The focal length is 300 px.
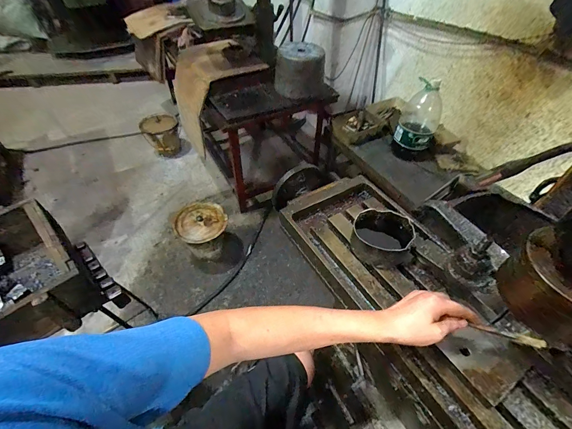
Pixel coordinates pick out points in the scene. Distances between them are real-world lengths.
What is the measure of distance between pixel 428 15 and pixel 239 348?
6.293 ft

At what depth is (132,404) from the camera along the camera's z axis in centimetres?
24.7

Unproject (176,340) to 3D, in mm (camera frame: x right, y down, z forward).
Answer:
(-110, 126, 295)

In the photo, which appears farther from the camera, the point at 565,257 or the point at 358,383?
the point at 358,383

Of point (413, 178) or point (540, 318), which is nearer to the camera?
point (540, 318)

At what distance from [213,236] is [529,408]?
3.940 feet

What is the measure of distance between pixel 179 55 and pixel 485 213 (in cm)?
188.2

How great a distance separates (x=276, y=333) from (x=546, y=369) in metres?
0.402

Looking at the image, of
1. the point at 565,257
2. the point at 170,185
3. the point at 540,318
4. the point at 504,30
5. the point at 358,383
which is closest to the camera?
the point at 565,257

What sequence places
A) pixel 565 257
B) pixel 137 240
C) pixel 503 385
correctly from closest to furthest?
pixel 565 257, pixel 503 385, pixel 137 240

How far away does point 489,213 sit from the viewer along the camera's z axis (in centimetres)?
77.2

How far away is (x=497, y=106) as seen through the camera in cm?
144.3

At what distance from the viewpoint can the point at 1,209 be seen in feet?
2.245

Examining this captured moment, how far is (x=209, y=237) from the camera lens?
138.4 centimetres

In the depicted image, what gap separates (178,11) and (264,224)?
1.498 m

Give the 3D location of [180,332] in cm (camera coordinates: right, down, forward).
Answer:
(-10.9, 12.2, 30.5)

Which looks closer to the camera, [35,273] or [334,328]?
[334,328]

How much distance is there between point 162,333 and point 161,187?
1843 mm

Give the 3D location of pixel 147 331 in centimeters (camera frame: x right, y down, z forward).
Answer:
(-13.7, 11.6, 29.2)

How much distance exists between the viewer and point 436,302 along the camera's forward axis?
1.275 ft

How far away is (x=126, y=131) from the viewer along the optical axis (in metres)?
2.310

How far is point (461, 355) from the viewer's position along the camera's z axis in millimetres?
436

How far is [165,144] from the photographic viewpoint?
2109 millimetres
